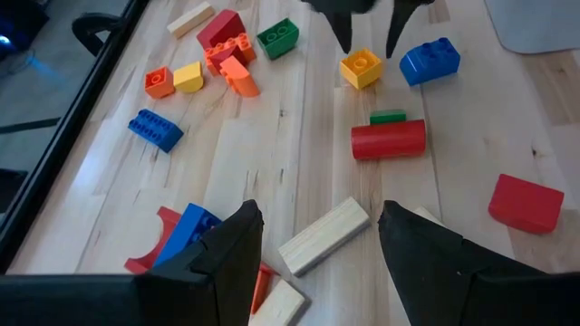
The forward offset of the tan block at (323,237) from the gripper's fingertips along the approach axis is 10 cm.
The along-axis distance from the fingertips to the red cylinder works out to 15 cm.
The remaining forward travel before the fingers are even with the red block at (524,203) is 9 cm.
To line the gripper up with the tan block at (323,237), it should move 1 cm right and 8 cm down.
Measured left/right from the fingertips, the red cylinder sits 7 cm right.
Compared with the jaws, the yellow block at (361,67) is off to the right.
Relative to the gripper, the red block at (524,203) is on the right.
